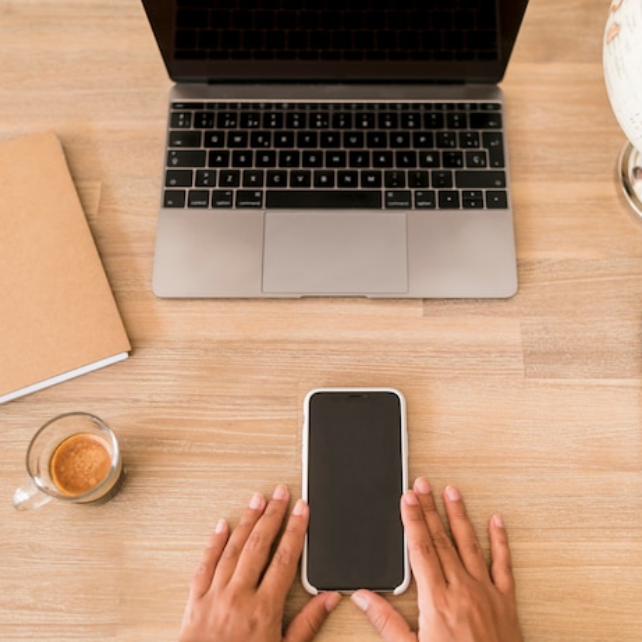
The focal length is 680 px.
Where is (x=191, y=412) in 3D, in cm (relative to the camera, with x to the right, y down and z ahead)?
(-14, 10, 76)

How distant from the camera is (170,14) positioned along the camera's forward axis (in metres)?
0.77

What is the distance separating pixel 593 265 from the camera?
0.79 metres

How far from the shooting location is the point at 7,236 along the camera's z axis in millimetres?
807

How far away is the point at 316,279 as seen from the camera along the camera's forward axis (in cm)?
79

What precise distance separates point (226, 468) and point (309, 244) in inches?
10.6

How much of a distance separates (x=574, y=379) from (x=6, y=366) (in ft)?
2.06

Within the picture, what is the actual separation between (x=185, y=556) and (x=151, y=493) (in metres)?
0.08

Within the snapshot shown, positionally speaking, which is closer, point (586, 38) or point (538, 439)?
point (538, 439)

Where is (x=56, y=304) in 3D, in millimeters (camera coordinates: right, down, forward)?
(-297, -19, 785)

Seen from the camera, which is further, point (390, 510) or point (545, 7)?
point (545, 7)

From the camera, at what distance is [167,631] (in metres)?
0.70

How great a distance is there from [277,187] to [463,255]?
23 centimetres

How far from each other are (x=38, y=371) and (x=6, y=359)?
1.5 inches

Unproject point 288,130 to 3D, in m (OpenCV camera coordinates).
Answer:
(-0.04, -0.23, 0.83)

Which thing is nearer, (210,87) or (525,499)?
(525,499)

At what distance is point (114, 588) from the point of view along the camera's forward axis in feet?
2.32

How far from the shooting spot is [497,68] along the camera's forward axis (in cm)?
81

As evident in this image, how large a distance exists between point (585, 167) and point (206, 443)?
0.56 m

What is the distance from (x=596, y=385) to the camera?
0.75 m

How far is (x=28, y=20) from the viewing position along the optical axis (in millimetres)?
911
